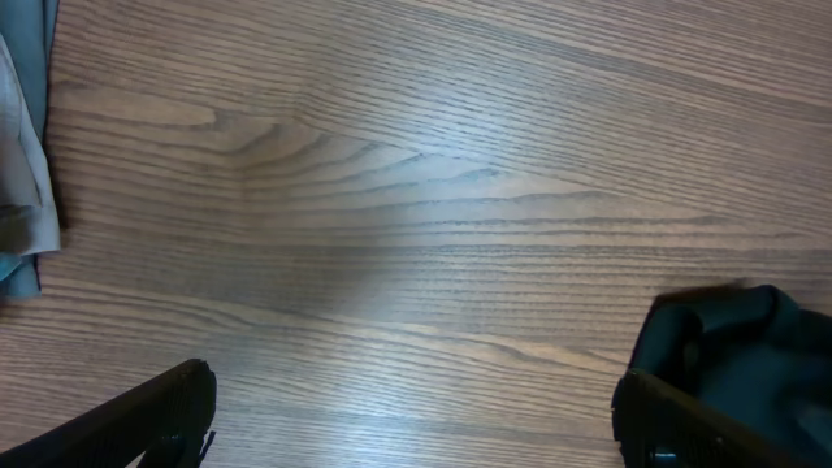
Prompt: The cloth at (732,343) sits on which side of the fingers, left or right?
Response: To grasp the cloth at (732,343), the jaws have to slide right.

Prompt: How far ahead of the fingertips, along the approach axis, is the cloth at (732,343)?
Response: The gripper's remaining advance to be level with the cloth at (732,343) is 0.166 m.

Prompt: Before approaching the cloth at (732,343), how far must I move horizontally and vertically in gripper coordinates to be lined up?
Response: To center the cloth at (732,343) on the tool axis, the gripper moves 0.226 m to the right and 0.130 m down.

